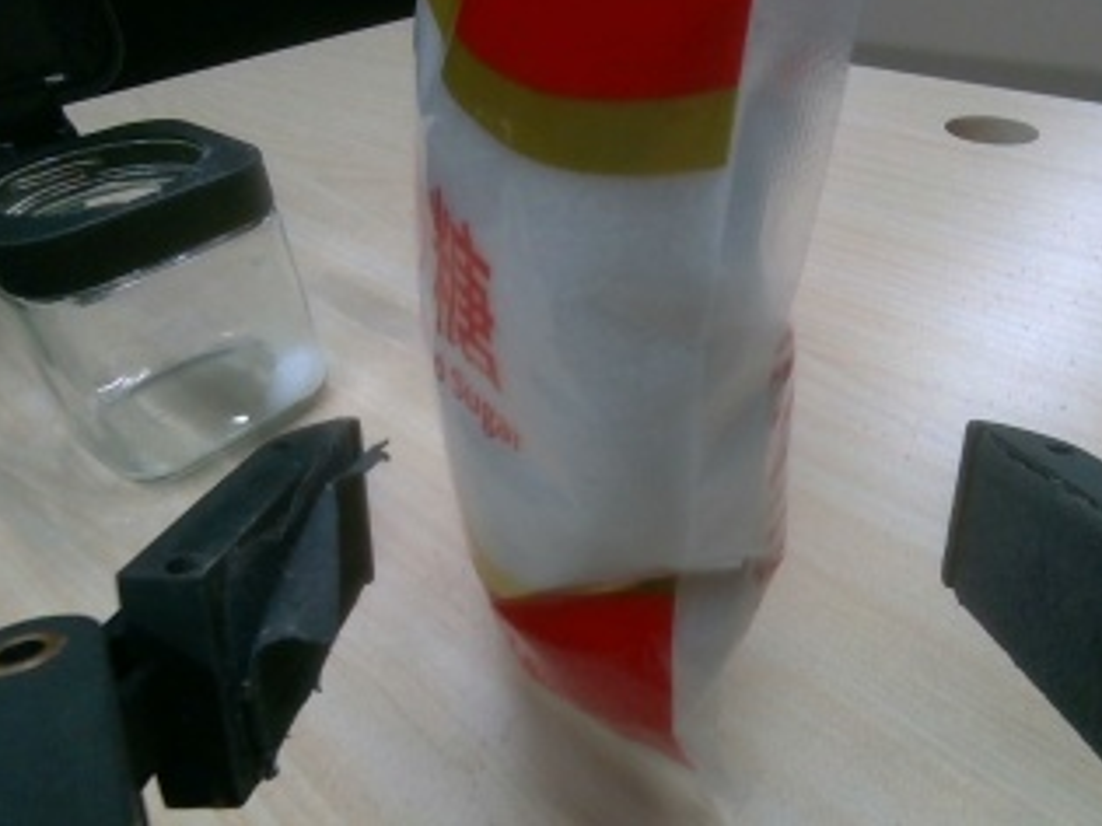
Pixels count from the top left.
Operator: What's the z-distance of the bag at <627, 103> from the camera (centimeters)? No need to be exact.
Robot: Roughly 7 cm from the viewpoint.
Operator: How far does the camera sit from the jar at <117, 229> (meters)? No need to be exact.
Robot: I'd estimate 0.19 m.
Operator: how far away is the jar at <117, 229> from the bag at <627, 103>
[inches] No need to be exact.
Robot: About 7 in apart.
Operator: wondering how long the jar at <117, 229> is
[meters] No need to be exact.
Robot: 0.11 m end to end.
